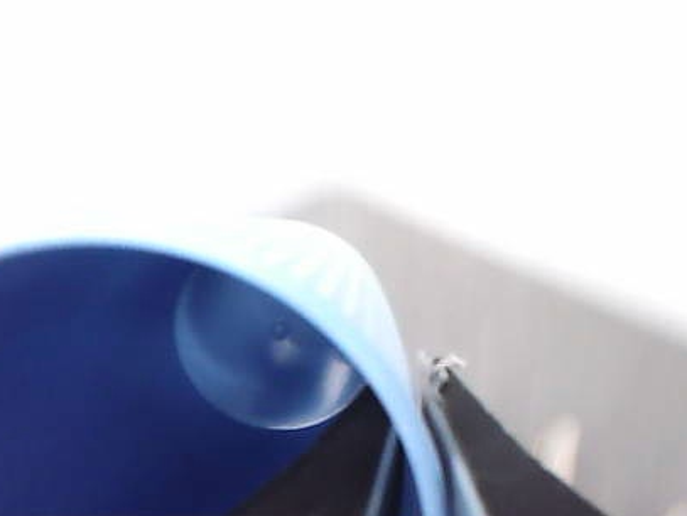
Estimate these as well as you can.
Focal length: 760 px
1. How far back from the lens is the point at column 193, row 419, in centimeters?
20.1 centimeters
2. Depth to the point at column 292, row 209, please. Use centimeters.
101.3 centimeters
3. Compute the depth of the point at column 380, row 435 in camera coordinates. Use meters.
0.102 meters
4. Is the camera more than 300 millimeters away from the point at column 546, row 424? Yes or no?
yes
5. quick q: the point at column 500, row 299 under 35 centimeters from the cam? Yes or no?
no
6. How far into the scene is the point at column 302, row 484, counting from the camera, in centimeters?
9.0 centimeters
